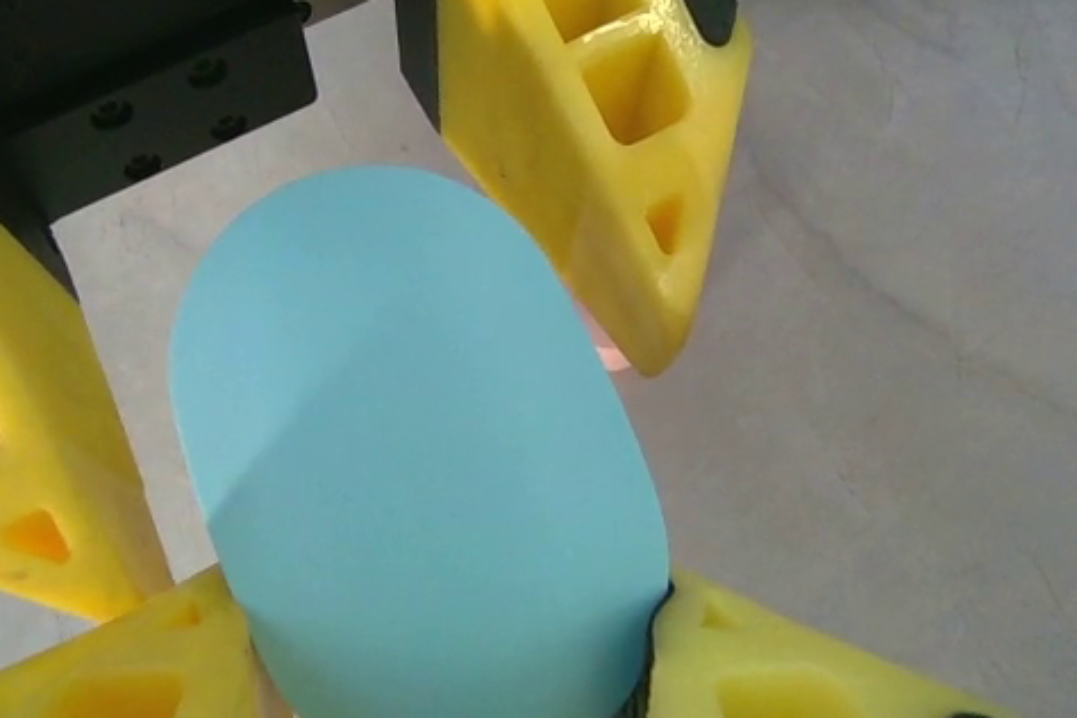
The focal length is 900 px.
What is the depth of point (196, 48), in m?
0.13
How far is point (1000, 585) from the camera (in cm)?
29.4
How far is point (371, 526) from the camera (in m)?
0.08
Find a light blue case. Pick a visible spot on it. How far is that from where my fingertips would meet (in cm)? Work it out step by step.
Where the fingertips would meet: at (449, 628), depth ~ 9.3 cm
Light blue case: at (416, 464), depth ~ 8.0 cm
Forward = object depth - fingertip depth = 8.0 - 9.3 = -1.3 cm
Right of the fingertips ~ -0.3 cm
Down from the fingertips ~ -2.0 cm
Straight-line distance = sqrt(forward**2 + right**2 + down**2) = sqrt((-1.3)**2 + (-0.3)**2 + (-2.0)**2) = 2.4 cm
